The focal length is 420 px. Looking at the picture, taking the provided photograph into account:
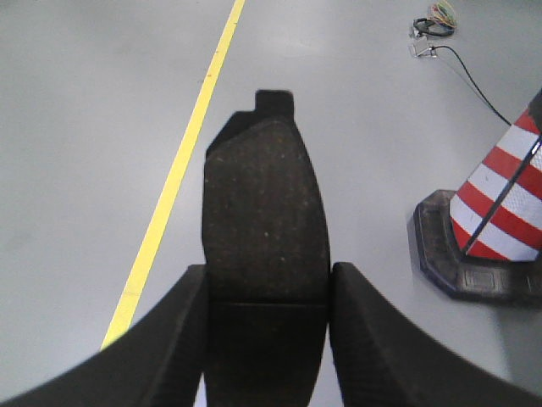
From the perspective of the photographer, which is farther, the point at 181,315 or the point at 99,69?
the point at 99,69

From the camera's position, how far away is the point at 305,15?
2.235 meters

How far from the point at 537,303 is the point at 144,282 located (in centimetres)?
110.4

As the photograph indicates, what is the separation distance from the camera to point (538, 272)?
1.165m

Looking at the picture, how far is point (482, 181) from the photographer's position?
1.120 meters

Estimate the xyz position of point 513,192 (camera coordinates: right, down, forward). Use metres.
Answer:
(0.589, 0.006, 1.022)

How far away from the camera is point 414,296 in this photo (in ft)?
3.895

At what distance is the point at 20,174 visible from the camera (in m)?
1.476

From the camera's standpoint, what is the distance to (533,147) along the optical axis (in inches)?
37.21

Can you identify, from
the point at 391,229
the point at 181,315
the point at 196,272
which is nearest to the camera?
the point at 181,315

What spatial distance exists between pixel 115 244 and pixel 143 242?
84 millimetres

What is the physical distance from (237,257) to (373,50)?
207.4 centimetres

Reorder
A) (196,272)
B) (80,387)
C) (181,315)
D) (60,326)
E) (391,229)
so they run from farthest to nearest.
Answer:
(391,229) > (60,326) > (196,272) > (181,315) > (80,387)

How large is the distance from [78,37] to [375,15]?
60.14 inches

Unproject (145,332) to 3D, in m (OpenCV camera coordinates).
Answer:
(-0.026, 0.030, 0.088)

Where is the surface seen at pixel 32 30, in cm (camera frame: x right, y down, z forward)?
(-119.7, -80.1, 211.1)

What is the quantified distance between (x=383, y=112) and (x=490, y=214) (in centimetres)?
74.5

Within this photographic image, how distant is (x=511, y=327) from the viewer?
1126 millimetres

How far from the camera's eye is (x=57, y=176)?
4.829 feet

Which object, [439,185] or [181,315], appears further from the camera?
[439,185]

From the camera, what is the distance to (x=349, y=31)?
2126 mm

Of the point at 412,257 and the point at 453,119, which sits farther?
the point at 453,119

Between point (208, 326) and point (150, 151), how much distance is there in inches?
59.37
